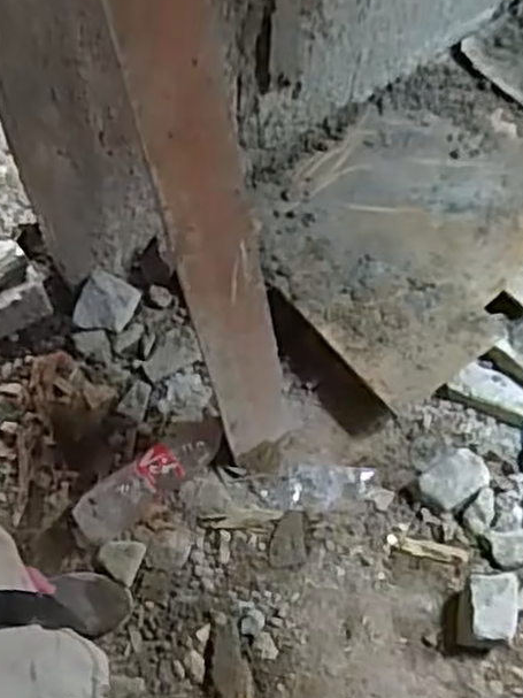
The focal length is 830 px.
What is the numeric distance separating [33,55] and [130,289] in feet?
1.889

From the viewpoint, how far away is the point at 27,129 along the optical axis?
1.302 m

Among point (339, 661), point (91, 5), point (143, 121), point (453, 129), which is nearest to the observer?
point (143, 121)

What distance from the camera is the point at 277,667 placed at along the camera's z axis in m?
1.368

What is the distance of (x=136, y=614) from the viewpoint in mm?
1397

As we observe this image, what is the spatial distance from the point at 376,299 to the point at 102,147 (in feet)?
1.987

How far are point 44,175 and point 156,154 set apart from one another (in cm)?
45.4

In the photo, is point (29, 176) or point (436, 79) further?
point (436, 79)

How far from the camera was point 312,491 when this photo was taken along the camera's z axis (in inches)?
59.91

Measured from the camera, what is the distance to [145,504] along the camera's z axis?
1.469 metres

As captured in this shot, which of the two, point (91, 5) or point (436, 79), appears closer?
point (91, 5)

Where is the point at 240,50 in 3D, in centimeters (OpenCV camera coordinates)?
(-4.2, -50.5, 146.2)

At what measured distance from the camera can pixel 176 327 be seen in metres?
1.646

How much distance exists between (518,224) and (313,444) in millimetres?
625

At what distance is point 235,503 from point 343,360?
0.337 metres

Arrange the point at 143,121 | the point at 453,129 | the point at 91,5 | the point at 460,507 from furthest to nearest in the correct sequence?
1. the point at 453,129
2. the point at 460,507
3. the point at 91,5
4. the point at 143,121

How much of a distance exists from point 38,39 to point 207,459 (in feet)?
2.444

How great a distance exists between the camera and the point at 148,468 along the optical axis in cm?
144.3

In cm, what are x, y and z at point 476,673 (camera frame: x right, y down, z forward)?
(35.4, 54.5, 141.3)

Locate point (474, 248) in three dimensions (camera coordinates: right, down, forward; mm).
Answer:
(413, -193, 1739)

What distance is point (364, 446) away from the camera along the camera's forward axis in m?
1.589

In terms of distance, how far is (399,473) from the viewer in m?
1.563

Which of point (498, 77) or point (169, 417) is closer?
point (169, 417)
